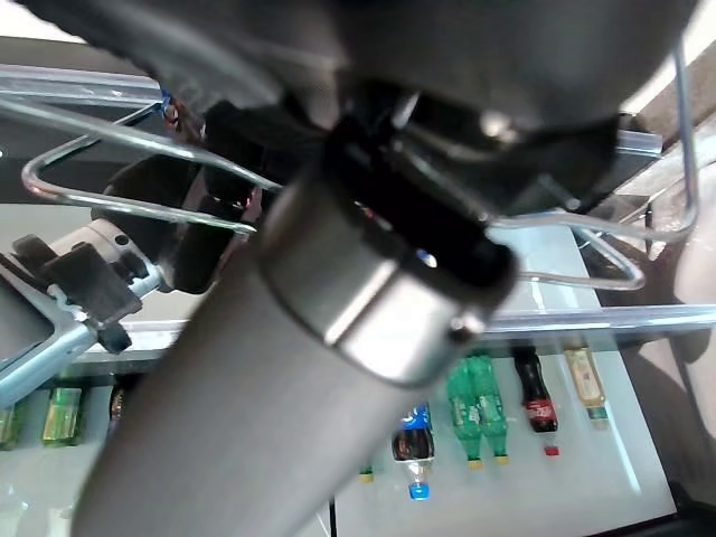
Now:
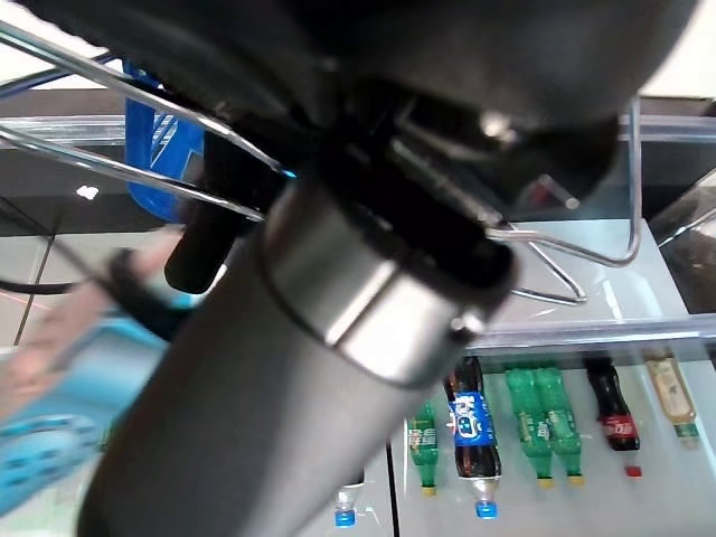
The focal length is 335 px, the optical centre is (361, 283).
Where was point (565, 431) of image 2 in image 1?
[493, 415]
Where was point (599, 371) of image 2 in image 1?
[524, 360]
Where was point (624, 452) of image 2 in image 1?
[544, 433]
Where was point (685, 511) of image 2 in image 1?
[595, 486]
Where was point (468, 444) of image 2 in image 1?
[404, 428]
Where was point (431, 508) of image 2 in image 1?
[367, 494]
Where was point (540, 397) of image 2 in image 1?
[473, 383]
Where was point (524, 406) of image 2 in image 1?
[457, 392]
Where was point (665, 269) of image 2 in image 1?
[583, 267]
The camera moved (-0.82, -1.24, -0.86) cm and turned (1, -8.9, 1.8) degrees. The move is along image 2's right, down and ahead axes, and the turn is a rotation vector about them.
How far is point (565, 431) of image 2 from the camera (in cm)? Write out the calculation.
In image 1: (493, 415)
Lens distortion: small
With the camera's turn undone = (493, 415) rotated by (-1, 8.9, -1.8) degrees = (564, 427)
Parallax in y = 427 - 431 = -4 px, too small to triangulate
Depth by eye ≈ 65.3 cm
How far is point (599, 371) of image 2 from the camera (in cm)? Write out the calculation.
In image 1: (524, 360)
Lens distortion: small
With the camera's turn undone = (524, 360) rotated by (-1, 8.9, -1.8) degrees = (598, 367)
Parallax in y = 367 - 371 = -4 px, too small to triangulate
Depth by eye ≈ 72.4 cm
